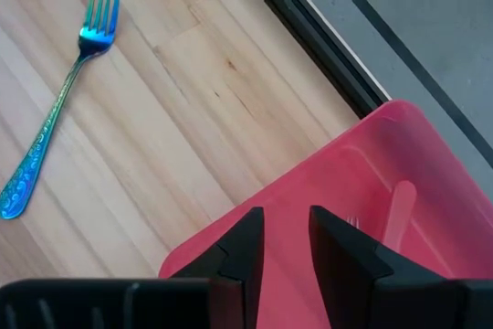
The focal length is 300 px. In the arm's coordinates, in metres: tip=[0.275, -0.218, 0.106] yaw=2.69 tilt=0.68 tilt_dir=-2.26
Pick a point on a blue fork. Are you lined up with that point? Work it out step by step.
Blue fork: pixel (98, 30)
Spot straight below the gripper: (247, 236)
Offset right in the picture ≈ -0.119 m
Offset up in the picture ≈ 0.148 m
Picture right, in the arm's axes = (cos(yaw), sin(yaw)) = (cos(2.69), sin(2.69)) = (-0.900, 0.436)
Picture up, in the arm's axes = (-sin(yaw), cos(yaw)) = (-0.436, -0.900)
Move = offset right × picture right + offset up × picture up = -0.119 × (-0.900, 0.436) + 0.148 × (-0.436, -0.900) = (0.043, -0.185) m
Goal = tip + move = (0.275, -0.218) + (0.043, -0.185) = (0.318, -0.403) m
Length of the move = √(0.043² + (-0.185)²) = 0.190 m
Lined up (within 0.02 m)? 0.190 ≥ 0.02, so no
